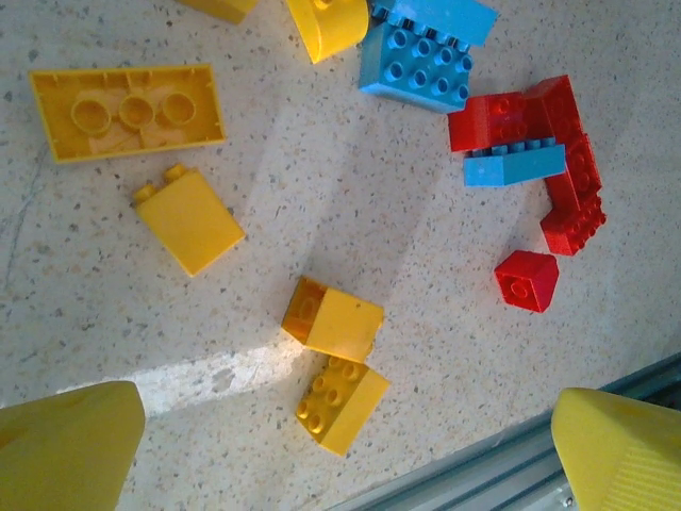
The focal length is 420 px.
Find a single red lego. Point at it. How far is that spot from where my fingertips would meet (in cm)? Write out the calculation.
Where the fingertips would meet: pixel (346, 407), depth ≈ 9.3 cm
Single red lego: pixel (527, 279), depth ≈ 28.5 cm
Ahead = object depth - fingertip depth = 28.5 - 9.3 = 19.2 cm
Right of the fingertips ≈ 12.8 cm
Down from the fingertips ≈ -1.7 cm
Distance = sqrt(ahead^2 + right^2 + down^2) = sqrt(19.2^2 + 12.8^2 + (-1.7)^2) = 23.1 cm
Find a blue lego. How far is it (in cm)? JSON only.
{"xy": [417, 66], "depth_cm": 22.4}
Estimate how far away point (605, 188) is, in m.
0.364
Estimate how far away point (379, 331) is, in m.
0.262
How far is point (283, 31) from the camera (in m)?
0.204
